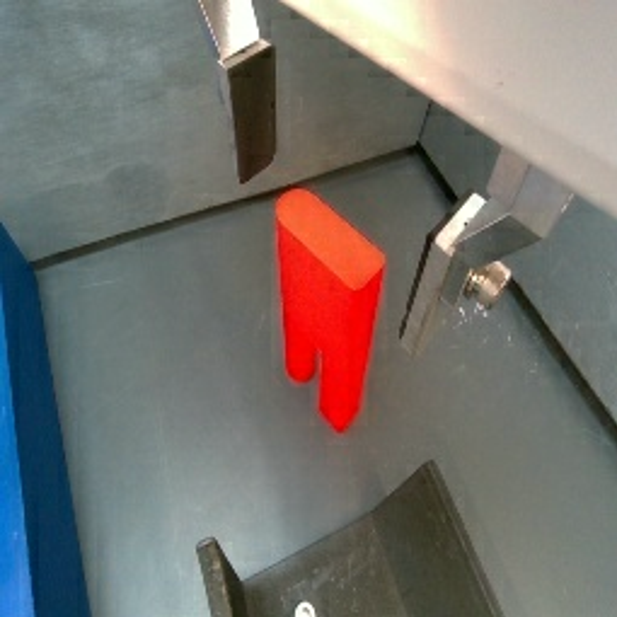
Q1. Distance of pixel column 385, row 35 relative to pixel column 56, row 308 (inches)? Tell me briefly.
A1. Roughly 10.9 inches in a straight line.

Q2. Is the distance from the camera to pixel column 238, row 368 smaller than the distance from the camera to pixel column 385, row 35?
A2. no

Q3. Has pixel column 286, row 100 got more than 7.5 inches of space between it and the camera?
A3. yes

Q4. In terms of depth, which comes first from the camera: pixel column 453, row 170 or pixel column 56, row 308? Tell me briefly.
A4. Closer: pixel column 56, row 308

Q5. I want to know how far pixel column 419, row 310 is from the camera. Use inches. Tell me briefly.
A5. Approximately 4.9 inches.

